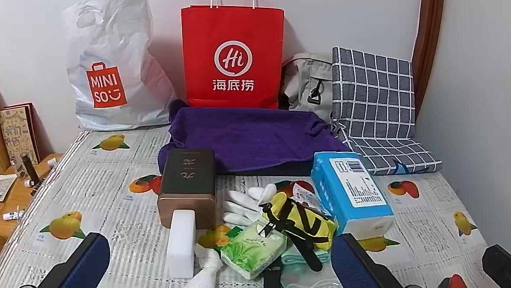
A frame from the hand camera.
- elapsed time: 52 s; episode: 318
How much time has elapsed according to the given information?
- The elapsed time is 52 seconds.
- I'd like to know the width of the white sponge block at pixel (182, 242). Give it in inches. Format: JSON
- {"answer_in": 1.3}
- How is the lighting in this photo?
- Bright and fairly even
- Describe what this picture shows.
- A table against a white wall holds shopping bags, a folded purple cloth, boxes and a cluster of small items, with dark gripper parts visible at the bottom edge.
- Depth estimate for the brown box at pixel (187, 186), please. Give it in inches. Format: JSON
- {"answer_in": 14.6}
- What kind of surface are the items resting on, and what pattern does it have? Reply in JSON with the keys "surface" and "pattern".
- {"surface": "table with a light-coloured cover", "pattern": "fruit and printed text"}
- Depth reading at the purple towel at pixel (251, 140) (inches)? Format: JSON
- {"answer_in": 22.6}
